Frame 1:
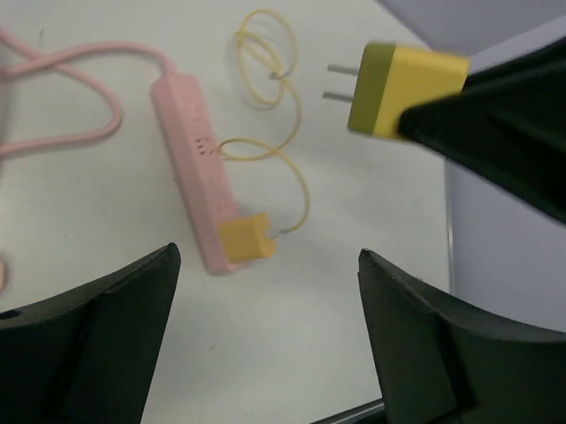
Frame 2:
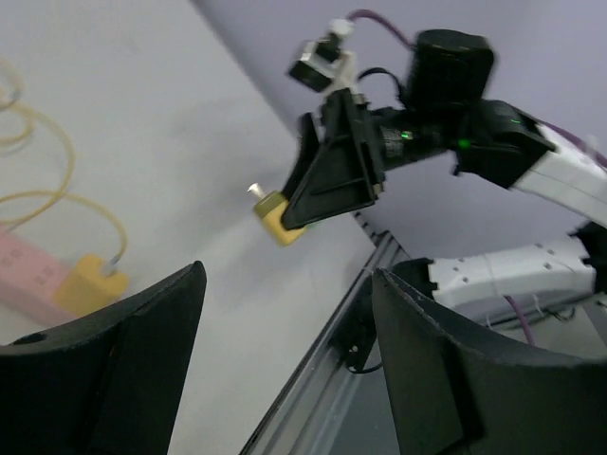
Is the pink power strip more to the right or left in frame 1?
left
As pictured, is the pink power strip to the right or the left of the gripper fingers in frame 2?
left
